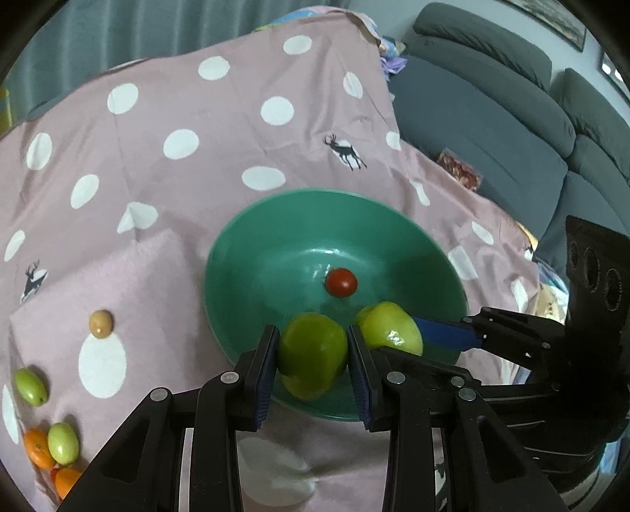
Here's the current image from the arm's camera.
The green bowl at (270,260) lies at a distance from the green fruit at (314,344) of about 15.8 centimetres.
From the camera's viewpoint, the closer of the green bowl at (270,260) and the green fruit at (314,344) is the green fruit.
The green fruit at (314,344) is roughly 3.0 centimetres across.
